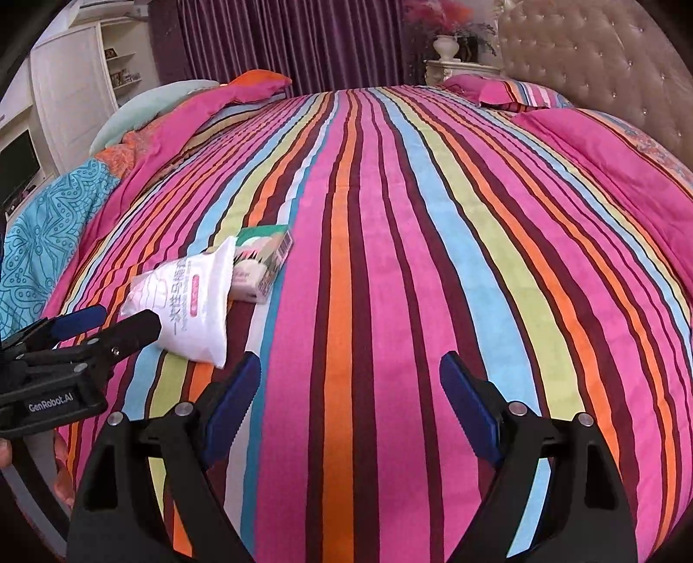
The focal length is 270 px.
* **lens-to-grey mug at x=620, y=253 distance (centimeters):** Not in this picture
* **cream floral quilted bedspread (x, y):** Not in the image
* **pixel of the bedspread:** x=433, y=216
